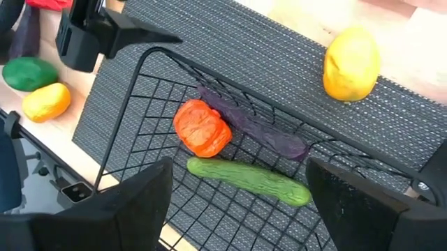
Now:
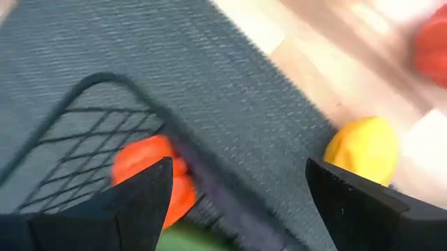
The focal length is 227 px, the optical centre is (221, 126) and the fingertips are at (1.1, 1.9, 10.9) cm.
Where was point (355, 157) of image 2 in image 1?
[337, 60]
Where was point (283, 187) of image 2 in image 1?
[301, 110]
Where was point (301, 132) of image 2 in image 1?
[304, 62]
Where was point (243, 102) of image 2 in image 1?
[256, 53]
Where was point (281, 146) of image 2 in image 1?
[292, 77]
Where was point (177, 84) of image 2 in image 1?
[209, 53]
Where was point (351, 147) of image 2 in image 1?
[333, 53]
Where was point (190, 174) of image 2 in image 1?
[222, 119]
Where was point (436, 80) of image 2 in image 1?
out of view
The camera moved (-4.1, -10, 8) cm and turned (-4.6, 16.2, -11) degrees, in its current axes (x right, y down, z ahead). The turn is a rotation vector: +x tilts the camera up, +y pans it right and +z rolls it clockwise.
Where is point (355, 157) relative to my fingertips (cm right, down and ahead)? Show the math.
Same point in image 1: (337, 60)
Lens distortion: small
With the camera's turn undone = (337, 60) rotated by (4.6, -16.2, 11) degrees = (277, 63)
Disparity in y = 63 - 157 = -94 px
Pixels from centre = 63 - 126 = -63 px
Depth = (focal length * move down - pixels from centre * move ahead) / disparity = (227 * (-10) - (-63) * 8) / (-94) = (-2270 - (-504)) / (-94) = -1766 / (-94) = 18.8 cm
Right of the camera = (x - centre x) * depth / focal length = (355 - 221) * 18.8 / 227 = 11.1 cm
Down from the camera = (y - centre y) * depth / focal length = (157 - 126) * 18.8 / 227 = 2.6 cm
From the fingertips = (right, down, depth) - fingertips = (11.1, 2.6, 18.8) - (1.1, 1.9, 10.9) = (10.0, 0.7, 7.9) cm
Between the fingers? no
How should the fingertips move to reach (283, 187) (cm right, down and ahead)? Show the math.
Same point in image 1: (301, 110)
Lens distortion: small
With the camera's turn undone = (301, 110) rotated by (4.6, -16.2, 11) degrees = (238, 102)
Disparity in y = 102 - 187 = -85 px
Pixels from centre = 102 - 126 = -24 px
Depth = (focal length * move down - pixels from centre * move ahead) / disparity = (227 * (-10) - (-24) * 8) / (-85) = (-2270 - (-192)) / (-85) = -2078 / (-85) = 24.4 cm
Right of the camera = (x - centre x) * depth / focal length = (283 - 221) * 24.4 / 227 = 6.7 cm
Down from the camera = (y - centre y) * depth / focal length = (187 - 126) * 24.4 / 227 = 6.6 cm
From the fingertips = (right, down, depth) - fingertips = (6.7, 6.6, 24.4) - (1.1, 1.9, 10.9) = (5.6, 4.7, 13.5) cm
Between the fingers? no
